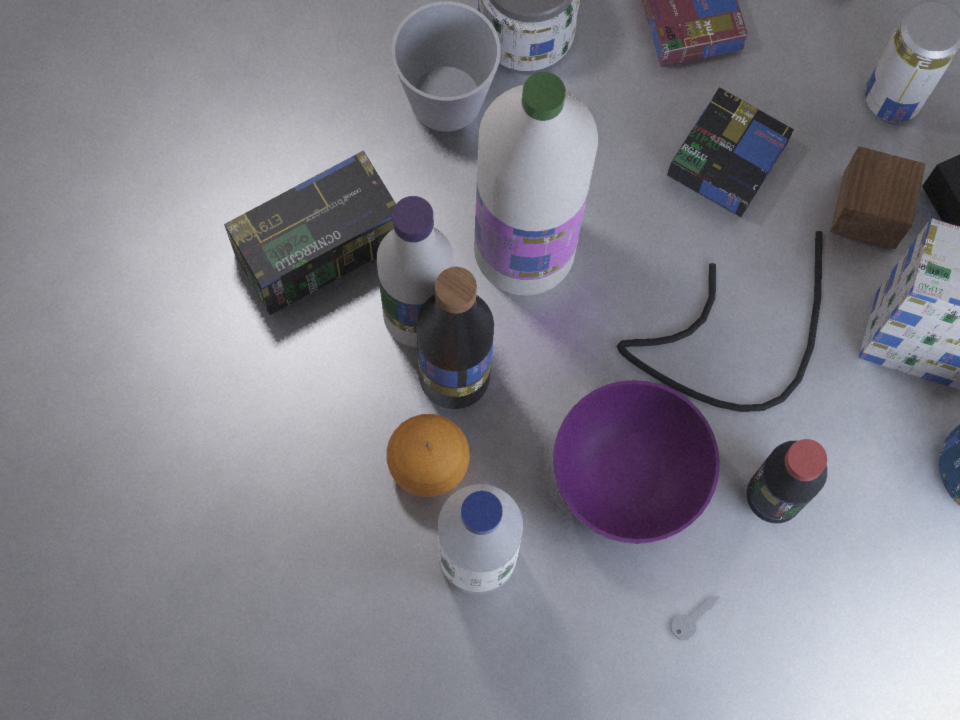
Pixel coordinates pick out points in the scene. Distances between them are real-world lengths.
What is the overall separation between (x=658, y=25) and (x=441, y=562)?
51.6cm

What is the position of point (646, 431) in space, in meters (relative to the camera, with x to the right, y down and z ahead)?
(0.139, 0.060, 1.435)

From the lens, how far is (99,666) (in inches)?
54.34

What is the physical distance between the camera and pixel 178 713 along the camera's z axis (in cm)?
137.1

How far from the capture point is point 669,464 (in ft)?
4.692

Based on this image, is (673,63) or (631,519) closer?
(631,519)

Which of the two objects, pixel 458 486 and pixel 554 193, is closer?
pixel 554 193

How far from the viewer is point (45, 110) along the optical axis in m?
1.517

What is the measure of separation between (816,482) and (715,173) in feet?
0.998

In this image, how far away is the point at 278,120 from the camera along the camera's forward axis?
151.8cm

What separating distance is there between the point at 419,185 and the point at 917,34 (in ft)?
1.433

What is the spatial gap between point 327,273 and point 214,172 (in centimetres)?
14.7

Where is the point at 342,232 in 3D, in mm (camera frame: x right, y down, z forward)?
(-113, -105, 1412)

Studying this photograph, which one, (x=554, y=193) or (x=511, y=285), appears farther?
(x=511, y=285)

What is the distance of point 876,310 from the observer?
1447 millimetres

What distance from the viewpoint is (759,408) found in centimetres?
144.5

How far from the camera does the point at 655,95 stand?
1.531 metres
